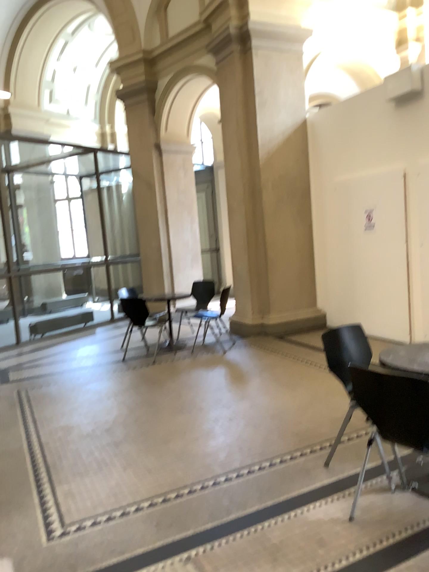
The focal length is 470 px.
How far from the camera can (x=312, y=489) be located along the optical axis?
8.74ft

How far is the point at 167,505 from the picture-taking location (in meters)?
2.66

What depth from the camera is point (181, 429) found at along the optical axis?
3684 mm

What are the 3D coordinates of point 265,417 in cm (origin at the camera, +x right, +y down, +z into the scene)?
(40, 106, 376)

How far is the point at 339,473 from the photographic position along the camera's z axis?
2799mm

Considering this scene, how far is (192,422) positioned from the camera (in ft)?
12.5

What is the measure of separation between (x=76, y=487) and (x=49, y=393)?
2.07 m

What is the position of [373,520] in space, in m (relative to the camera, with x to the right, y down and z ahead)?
(0.78, 1.17, 2.35)

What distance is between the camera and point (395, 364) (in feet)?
8.41

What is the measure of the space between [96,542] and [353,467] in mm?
1520

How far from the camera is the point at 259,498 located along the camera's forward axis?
2.64 m

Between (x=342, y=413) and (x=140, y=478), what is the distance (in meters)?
1.68

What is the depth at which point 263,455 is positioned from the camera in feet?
10.3

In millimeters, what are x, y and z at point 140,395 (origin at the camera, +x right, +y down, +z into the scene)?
(-715, 1066, 4547)

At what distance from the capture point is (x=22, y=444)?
3.61 metres
